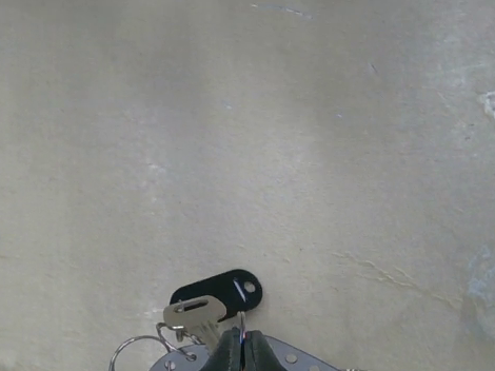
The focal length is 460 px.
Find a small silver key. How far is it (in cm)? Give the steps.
Location: (196, 315)
Endpoints: (187, 334), (203, 296)
Size in pixels = sqrt((203 - 187)^2 + (334 - 296)^2) = 41 px
Actual size ≈ 1.9 cm
Distance = focal length * actual size / size in pixels = 460 * 1.9 / 41 = 21.3 cm
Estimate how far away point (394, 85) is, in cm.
22.6
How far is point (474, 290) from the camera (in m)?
0.212
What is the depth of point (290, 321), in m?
0.226
